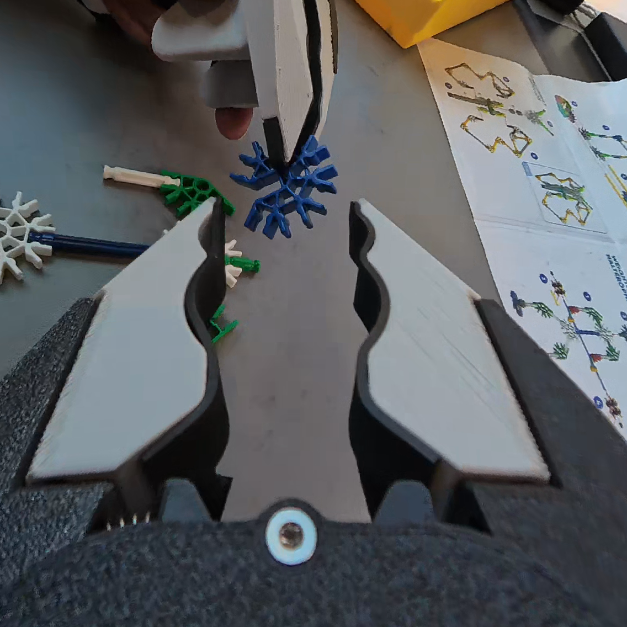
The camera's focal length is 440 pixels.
<question>Which of these is closer to the viewer: pixel (222, 489) or pixel (366, 104)?
A: pixel (222, 489)
B: pixel (366, 104)</question>
<answer>A</answer>
<question>Which of these is closer to the viewer: pixel (457, 494) or pixel (167, 79)?
A: pixel (457, 494)
B: pixel (167, 79)</question>
<answer>A</answer>
<question>Which of these is closer to the viewer: pixel (306, 6) or pixel (106, 290)?
A: pixel (306, 6)
B: pixel (106, 290)</question>
<answer>B</answer>
<question>how far away is pixel (457, 494) from pixel (106, 290)
A: 0.077 m
B: 0.052 m
C: 0.035 m
D: 0.024 m</question>
<answer>A</answer>
<question>Would you say pixel (0, 313) sits under 0.07 m away from the camera?
A: Yes
B: No</question>
<answer>B</answer>
<question>how far away is pixel (366, 104) from pixel (306, 6)
A: 0.211 m
B: 0.130 m</question>
<answer>B</answer>
